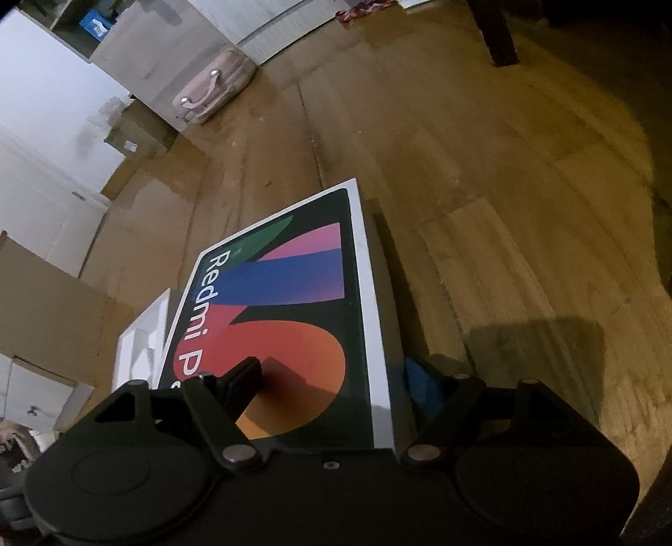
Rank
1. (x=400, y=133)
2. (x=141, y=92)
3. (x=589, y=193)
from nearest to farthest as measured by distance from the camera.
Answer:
(x=589, y=193) → (x=400, y=133) → (x=141, y=92)

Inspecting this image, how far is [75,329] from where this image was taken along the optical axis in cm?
55.3

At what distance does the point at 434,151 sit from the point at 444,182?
1.77 inches

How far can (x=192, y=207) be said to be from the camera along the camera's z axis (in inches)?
21.60

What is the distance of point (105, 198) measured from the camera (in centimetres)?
155.3

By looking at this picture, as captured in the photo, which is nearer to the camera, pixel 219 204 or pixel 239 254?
pixel 239 254

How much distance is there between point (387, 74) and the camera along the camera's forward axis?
38.1cm

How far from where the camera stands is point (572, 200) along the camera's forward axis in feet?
0.540

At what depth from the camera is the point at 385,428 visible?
105 millimetres

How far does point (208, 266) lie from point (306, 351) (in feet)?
0.436

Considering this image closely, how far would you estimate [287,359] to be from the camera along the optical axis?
14.4 cm

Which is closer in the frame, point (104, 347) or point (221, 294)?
point (221, 294)

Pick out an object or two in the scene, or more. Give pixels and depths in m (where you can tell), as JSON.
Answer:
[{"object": "open white tray", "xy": [143, 331], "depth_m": 0.415}, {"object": "dark furniture leg", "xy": [500, 37]}, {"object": "pink suitcase", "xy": [210, 91], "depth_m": 0.764}]

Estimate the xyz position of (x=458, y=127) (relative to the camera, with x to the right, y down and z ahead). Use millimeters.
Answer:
(125, -160, 255)

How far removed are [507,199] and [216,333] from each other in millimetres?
221

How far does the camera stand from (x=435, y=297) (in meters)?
0.202

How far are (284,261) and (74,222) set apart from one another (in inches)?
73.09

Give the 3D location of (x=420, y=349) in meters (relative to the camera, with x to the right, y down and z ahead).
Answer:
(0.057, 0.036, 0.192)
